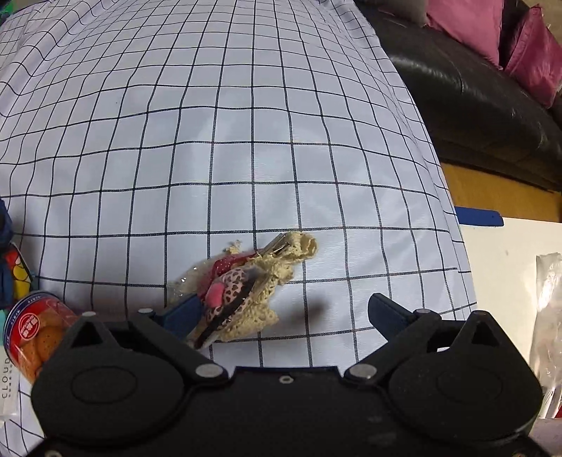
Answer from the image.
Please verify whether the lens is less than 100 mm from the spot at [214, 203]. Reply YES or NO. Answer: NO
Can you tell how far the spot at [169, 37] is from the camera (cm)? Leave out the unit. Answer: 24.3
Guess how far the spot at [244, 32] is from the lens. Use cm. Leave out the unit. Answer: 27.3
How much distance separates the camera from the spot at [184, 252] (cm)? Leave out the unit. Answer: 17.9
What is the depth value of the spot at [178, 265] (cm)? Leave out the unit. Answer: 17.6
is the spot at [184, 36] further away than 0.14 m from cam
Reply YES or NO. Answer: YES
